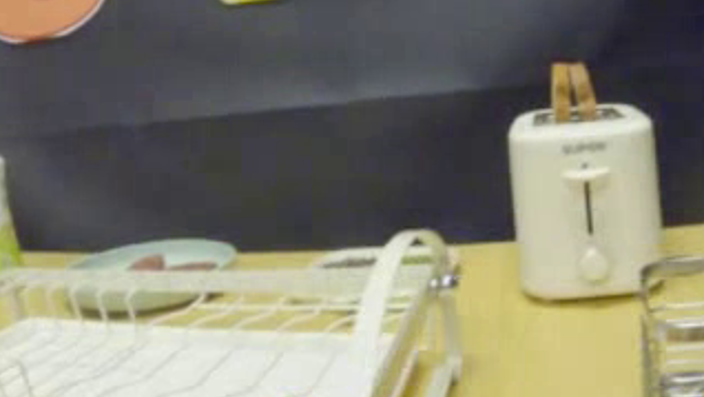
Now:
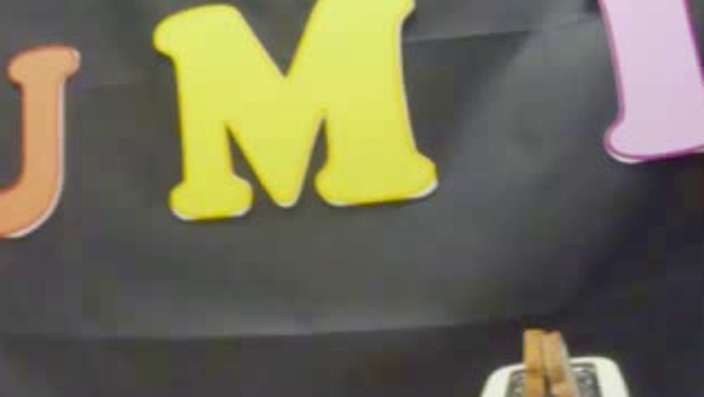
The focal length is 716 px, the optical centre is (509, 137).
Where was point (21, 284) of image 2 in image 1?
[62, 83]
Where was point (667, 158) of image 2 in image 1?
out of view
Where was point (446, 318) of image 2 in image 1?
[473, 82]
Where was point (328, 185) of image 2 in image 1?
out of view
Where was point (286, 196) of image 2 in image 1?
out of view
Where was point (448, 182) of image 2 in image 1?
out of view
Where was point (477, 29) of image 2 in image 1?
out of view
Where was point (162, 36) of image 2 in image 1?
out of view
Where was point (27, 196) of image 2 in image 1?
out of view
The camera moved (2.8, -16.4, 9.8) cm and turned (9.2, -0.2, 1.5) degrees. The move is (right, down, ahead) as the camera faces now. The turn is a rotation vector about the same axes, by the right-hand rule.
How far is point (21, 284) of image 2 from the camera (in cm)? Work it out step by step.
Match in image 1: (62, 83)
Lens distortion: too large to triangulate
Depth by eye: about 79.4 cm
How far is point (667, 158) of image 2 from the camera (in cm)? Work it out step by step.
Match in image 1: out of view, so can't triangulate
Depth by eye: about 81.8 cm
